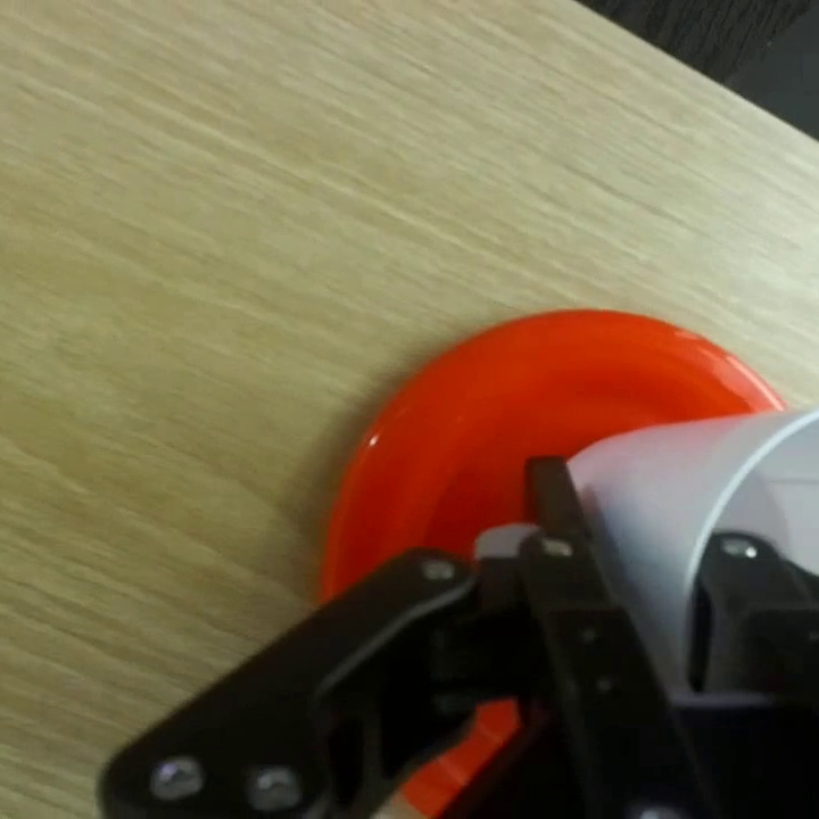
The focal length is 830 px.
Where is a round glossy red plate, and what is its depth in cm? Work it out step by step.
Pixel: (576, 377)
Edges: (334, 511), (701, 337)
Size in pixels = √((701 - 334)² + (511 - 337)²) = 406 px
Real size ≈ 10.1 cm
Depth = focal length × real size / size in pixels = 830 × 10.1 / 406 = 20.6 cm
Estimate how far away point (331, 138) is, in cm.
20.2
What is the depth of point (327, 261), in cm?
20.0
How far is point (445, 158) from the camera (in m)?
0.208
